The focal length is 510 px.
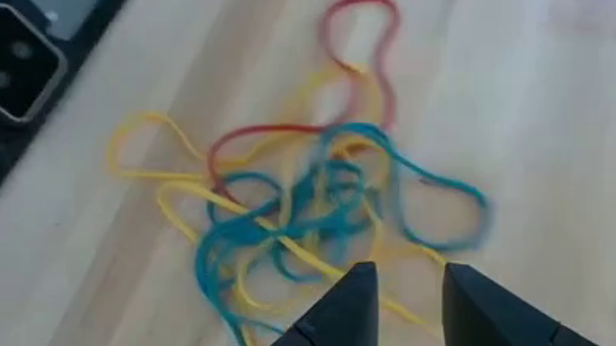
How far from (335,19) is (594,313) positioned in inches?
7.23

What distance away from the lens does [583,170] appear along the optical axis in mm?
194

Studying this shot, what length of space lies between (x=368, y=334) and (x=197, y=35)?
0.787 feet

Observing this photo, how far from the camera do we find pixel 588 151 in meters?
0.20

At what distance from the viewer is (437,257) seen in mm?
192

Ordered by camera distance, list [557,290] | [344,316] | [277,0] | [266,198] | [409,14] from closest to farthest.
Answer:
[344,316], [557,290], [266,198], [409,14], [277,0]

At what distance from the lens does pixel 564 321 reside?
0.17 meters

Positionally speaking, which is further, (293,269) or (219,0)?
(219,0)

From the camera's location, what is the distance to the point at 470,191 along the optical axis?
20.2 centimetres

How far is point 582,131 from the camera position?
0.20m

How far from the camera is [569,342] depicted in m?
0.07

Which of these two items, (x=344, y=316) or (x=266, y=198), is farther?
(x=266, y=198)

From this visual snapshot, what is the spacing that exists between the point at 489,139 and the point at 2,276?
0.22 meters

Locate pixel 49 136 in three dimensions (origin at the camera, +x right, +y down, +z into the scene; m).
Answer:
(-0.128, -0.018, 0.275)

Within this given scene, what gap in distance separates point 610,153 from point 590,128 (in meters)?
0.01

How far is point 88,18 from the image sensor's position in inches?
12.35

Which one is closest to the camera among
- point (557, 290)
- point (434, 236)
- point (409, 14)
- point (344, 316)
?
point (344, 316)

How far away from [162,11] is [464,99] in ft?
0.58

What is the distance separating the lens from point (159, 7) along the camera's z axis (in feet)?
1.00

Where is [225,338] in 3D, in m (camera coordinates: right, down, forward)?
(-0.031, 0.063, 0.198)

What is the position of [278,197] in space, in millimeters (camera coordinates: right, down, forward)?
(-12, 11, 223)

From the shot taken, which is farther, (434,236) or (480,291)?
(434,236)
